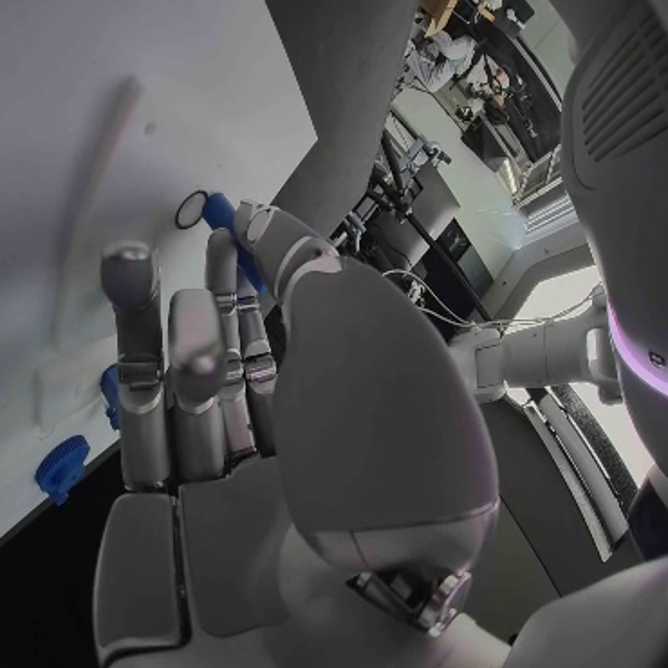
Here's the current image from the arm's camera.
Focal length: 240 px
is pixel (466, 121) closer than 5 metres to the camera Yes
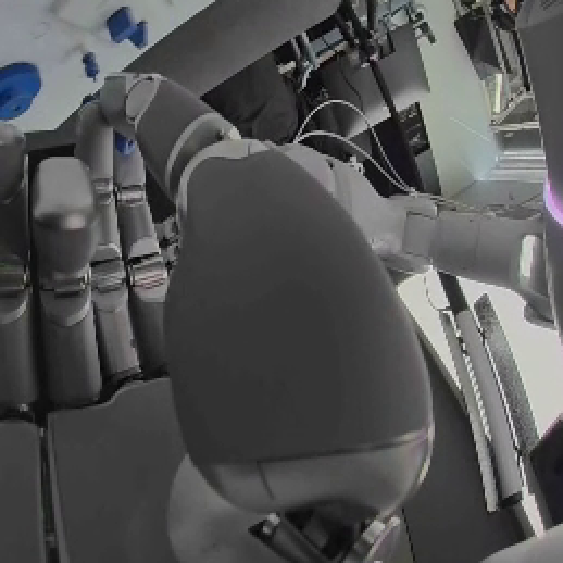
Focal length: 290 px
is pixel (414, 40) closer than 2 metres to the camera Yes
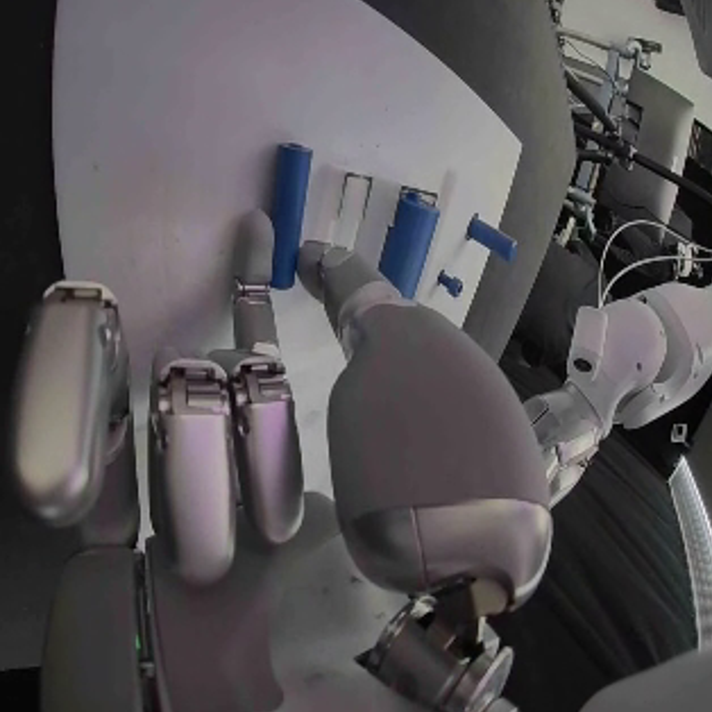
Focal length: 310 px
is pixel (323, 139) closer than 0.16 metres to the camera Yes
